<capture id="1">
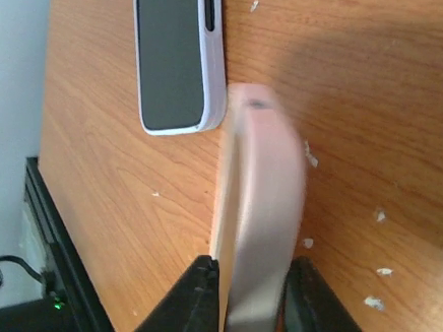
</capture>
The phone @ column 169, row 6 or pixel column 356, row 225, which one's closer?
It looks like pixel column 356, row 225 is nearer.
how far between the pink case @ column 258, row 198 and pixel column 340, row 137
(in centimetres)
Somewhere around 6.0 cm.
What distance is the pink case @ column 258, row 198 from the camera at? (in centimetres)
Close to 8.0 cm.
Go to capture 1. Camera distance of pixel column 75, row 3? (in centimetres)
Estimated at 38.6 cm.
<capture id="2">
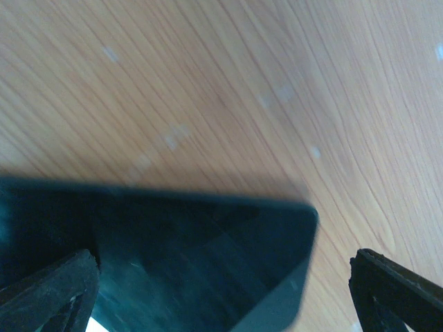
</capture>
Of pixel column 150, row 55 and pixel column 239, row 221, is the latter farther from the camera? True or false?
true
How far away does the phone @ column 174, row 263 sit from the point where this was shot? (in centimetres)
Estimated at 11.9 cm.
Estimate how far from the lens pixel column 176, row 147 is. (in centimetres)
Somewhere near 11.1 cm.
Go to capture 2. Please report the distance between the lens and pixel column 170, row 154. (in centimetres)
Roughly 11.1 cm.
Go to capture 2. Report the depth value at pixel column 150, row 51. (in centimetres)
Around 10.1 cm.
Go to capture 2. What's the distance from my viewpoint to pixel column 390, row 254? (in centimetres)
Roughly 18.0 cm from the viewpoint.
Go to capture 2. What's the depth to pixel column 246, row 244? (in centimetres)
Somewhere near 13.3 cm.
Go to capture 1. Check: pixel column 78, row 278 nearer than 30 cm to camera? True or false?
false
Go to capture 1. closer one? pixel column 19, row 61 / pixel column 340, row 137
Pixel column 340, row 137 is closer to the camera.
